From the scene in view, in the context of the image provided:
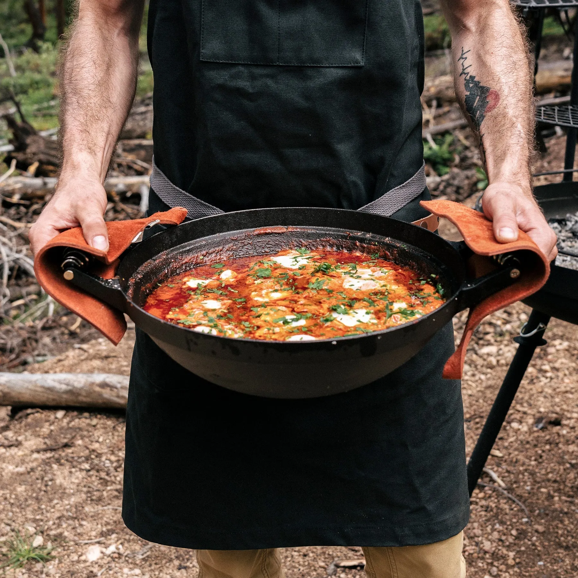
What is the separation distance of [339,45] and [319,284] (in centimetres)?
80

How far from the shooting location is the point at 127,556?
3.28 meters

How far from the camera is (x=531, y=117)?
216cm

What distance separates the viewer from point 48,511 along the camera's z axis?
138 inches

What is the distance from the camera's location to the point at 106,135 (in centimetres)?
218

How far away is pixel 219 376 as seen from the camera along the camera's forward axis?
145cm

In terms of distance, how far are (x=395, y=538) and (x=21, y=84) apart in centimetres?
1367

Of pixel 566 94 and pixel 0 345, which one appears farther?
pixel 566 94

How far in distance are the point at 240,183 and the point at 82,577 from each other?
2224 millimetres

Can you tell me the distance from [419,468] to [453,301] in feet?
3.12

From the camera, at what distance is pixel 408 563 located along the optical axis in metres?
2.23

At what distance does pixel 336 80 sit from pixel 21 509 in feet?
9.45

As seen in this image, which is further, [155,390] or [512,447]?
[512,447]

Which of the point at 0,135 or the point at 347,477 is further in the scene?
the point at 0,135

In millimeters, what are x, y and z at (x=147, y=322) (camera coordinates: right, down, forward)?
(-311, 74, 1394)

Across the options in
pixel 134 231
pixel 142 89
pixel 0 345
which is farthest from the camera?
pixel 142 89

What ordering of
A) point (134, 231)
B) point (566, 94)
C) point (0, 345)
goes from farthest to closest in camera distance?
point (566, 94), point (0, 345), point (134, 231)

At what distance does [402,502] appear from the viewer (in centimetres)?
217

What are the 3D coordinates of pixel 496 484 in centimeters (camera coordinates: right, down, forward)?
(120, 113, 367)

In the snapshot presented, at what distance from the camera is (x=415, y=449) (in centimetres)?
217

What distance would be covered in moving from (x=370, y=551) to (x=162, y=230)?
138 cm

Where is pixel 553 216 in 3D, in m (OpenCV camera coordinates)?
(1.43, -0.39, 3.43)

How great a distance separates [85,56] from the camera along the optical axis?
2.27 metres
